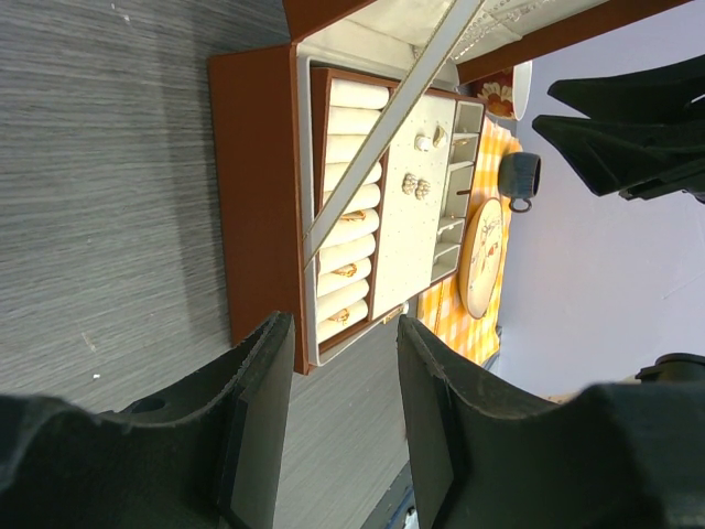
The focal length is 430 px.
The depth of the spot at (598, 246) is 868mm.
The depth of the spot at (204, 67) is 225mm.
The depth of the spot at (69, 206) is 180mm.
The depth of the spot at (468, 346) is 764mm.
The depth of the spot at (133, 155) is 200mm.
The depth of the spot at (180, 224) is 227mm.
